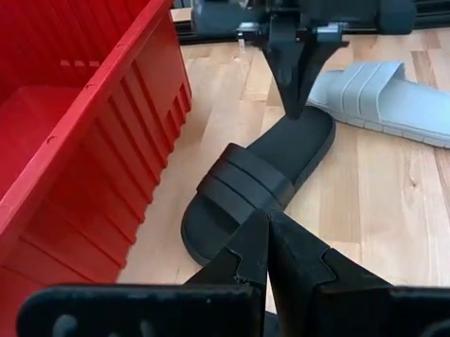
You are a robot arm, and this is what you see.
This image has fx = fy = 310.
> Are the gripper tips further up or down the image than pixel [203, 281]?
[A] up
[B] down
[A] up
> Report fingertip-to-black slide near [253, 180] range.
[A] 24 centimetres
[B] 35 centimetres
[A] 24 centimetres
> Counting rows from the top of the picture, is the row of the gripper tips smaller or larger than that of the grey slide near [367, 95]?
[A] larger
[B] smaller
[A] larger
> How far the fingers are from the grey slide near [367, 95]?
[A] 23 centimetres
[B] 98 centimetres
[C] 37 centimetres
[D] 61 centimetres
[C] 37 centimetres
